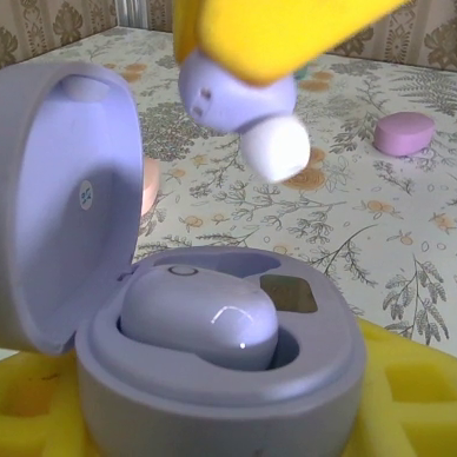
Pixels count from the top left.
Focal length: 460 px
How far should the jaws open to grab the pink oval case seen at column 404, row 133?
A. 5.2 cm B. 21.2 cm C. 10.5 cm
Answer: A
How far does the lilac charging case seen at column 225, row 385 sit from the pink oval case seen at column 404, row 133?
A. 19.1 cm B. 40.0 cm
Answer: B
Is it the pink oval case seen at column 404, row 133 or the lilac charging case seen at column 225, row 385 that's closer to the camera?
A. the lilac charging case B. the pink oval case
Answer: A
